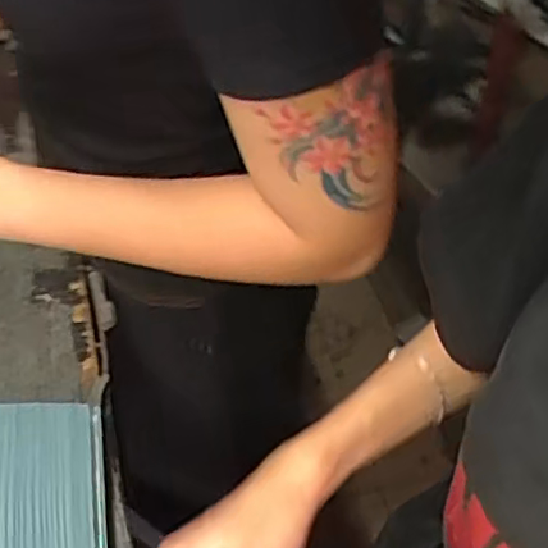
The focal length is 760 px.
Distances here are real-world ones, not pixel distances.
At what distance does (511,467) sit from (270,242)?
0.228 metres

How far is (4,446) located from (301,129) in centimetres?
27.5

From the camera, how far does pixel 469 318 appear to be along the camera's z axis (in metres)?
0.407

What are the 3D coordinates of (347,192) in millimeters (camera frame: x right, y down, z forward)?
(40, -45, 426)

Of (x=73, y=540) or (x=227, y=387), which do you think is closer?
(x=73, y=540)

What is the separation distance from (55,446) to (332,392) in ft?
3.547

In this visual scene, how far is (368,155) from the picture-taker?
41.6 cm

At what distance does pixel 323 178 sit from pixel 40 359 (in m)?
0.266

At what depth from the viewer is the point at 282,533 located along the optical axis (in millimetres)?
378

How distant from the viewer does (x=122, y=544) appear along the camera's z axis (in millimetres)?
468

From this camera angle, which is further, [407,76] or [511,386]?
[407,76]

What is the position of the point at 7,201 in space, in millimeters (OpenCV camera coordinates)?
(-162, -44, 455)

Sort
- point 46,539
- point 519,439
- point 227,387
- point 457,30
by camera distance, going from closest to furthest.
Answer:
point 519,439, point 46,539, point 227,387, point 457,30

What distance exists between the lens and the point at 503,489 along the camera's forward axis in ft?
0.908

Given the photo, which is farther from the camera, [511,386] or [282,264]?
[282,264]

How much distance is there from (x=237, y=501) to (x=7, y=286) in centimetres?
29.3

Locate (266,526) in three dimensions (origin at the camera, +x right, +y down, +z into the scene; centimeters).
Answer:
(-0.4, 12.6, 37.7)

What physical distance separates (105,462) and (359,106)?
28.3cm

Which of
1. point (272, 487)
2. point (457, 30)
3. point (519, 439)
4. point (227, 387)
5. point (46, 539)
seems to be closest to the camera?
point (519, 439)

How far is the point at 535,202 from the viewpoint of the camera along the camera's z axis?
0.325 m

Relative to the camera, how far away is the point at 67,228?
0.465 metres

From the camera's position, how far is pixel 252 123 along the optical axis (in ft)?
1.311

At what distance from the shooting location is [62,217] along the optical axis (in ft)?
1.522
